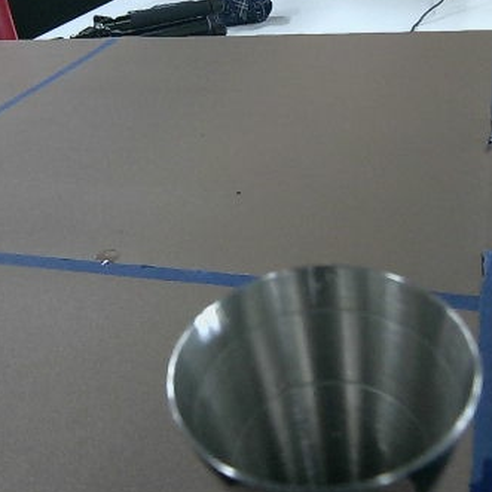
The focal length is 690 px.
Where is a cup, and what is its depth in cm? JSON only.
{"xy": [326, 382], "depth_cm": 13.3}
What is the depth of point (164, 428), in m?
0.253
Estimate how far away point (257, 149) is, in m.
0.464
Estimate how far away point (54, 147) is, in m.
0.505
